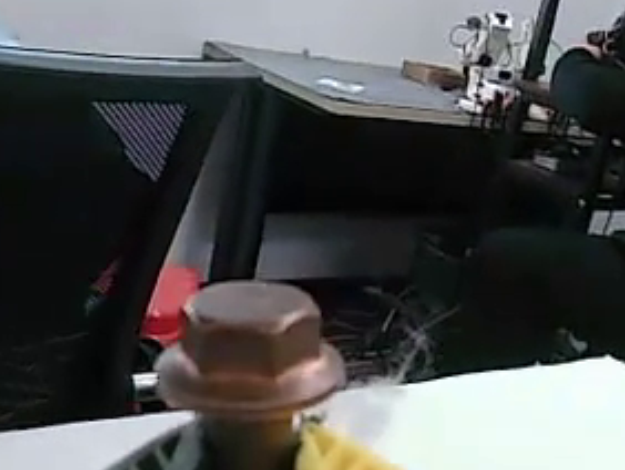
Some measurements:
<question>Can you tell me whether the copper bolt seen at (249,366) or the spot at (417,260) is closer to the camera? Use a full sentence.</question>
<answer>For the copper bolt seen at (249,366) versus the spot at (417,260), closer to the camera is the copper bolt seen at (249,366).</answer>
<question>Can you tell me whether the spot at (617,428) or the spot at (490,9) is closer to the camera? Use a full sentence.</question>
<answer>For the spot at (617,428) versus the spot at (490,9), closer to the camera is the spot at (617,428).</answer>
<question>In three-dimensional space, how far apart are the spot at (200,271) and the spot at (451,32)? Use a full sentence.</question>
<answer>The vector from the spot at (200,271) to the spot at (451,32) has a length of 0.93 m.</answer>
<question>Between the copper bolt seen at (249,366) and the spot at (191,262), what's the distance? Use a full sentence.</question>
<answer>The distance from the copper bolt seen at (249,366) to the spot at (191,262) is 2.52 m.</answer>
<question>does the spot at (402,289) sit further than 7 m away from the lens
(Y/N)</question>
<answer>N</answer>
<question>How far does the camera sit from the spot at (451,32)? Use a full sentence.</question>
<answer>The estimated depth of the spot at (451,32) from the camera is 2.70 m.</answer>
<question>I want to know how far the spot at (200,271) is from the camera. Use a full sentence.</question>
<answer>In this image, the depth of the spot at (200,271) is roughly 2.64 m.</answer>
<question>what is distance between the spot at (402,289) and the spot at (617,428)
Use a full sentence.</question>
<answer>From the spot at (402,289) to the spot at (617,428) it is 2.28 m.</answer>
